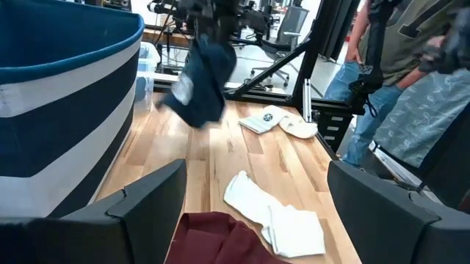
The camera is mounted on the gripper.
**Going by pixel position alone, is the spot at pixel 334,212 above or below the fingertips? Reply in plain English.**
The spot at pixel 334,212 appears below the fingertips in the shot.

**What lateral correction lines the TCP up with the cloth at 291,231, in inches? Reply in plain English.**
The side offset from the fingertips to the cloth at 291,231 works out to 3.2in right.

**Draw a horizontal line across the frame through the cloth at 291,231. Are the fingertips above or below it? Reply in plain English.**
In the frame, the fingertips are above the cloth at 291,231.

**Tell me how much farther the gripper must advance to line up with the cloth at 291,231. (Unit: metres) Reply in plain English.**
Along the gripper's pointing direction, the cloth at 291,231 lies ahead of the fingertips by 0.227m.

